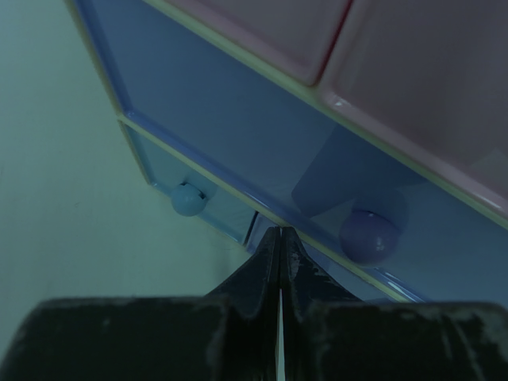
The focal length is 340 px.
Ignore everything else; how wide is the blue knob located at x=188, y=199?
2.0 cm
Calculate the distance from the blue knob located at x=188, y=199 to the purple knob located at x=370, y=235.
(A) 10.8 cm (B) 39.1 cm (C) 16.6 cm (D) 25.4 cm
A
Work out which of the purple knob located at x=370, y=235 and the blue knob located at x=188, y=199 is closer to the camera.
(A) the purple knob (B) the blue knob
A
